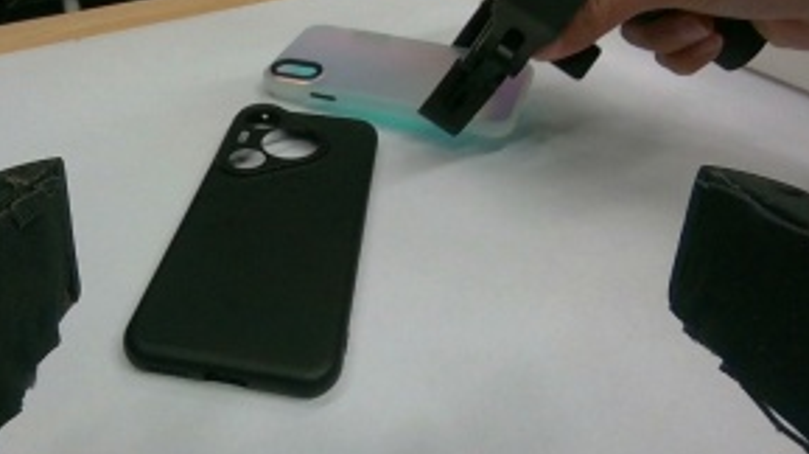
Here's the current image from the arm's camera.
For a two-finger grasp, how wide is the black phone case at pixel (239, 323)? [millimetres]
Close to 75 millimetres.
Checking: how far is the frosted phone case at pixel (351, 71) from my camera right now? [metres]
It's 0.362 metres away.
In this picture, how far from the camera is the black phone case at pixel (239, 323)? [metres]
0.216 metres or so.
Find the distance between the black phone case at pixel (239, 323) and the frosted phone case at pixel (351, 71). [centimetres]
approx 19.0 centimetres
